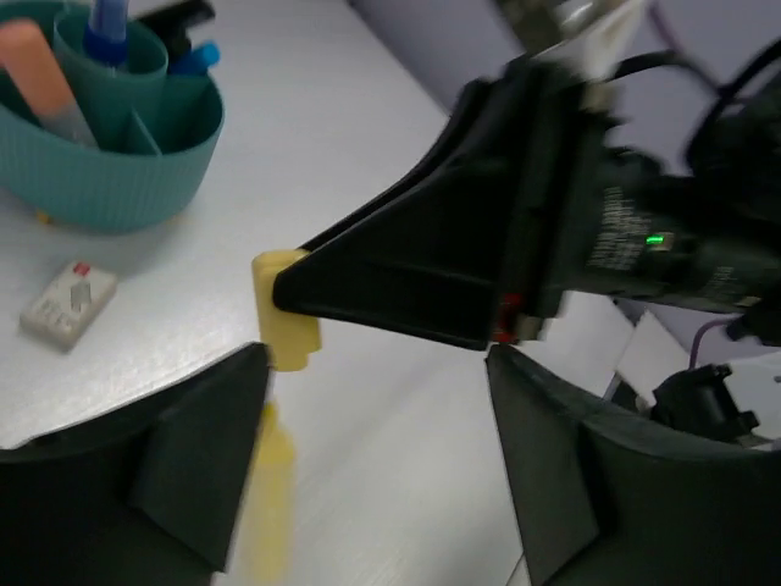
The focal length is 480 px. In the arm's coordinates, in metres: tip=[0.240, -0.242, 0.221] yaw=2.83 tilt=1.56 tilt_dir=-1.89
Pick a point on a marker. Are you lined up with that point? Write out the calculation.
Marker: at (28, 60)
Spot straight below the gripper: (215, 512)
Error right in the image ≈ -0.163 m
Error up in the image ≈ 0.168 m
Image right, in the arm's axes = (cos(yaw), sin(yaw)) = (cos(2.83), sin(2.83)) = (-0.952, 0.307)
Image up, in the arm's axes = (-sin(yaw), cos(yaw)) = (-0.307, -0.952)
Move = error right · image right + error up · image up = -0.163 · (-0.952, 0.307) + 0.168 · (-0.307, -0.952) = (0.104, -0.210) m
Goal = tip + move = (0.240, -0.242) + (0.104, -0.210) = (0.344, -0.452) m
Length of the move = √(0.104² + (-0.210)²) = 0.234 m
Lined up (within 0.02 m)? 0.234 ≥ 0.02, so no
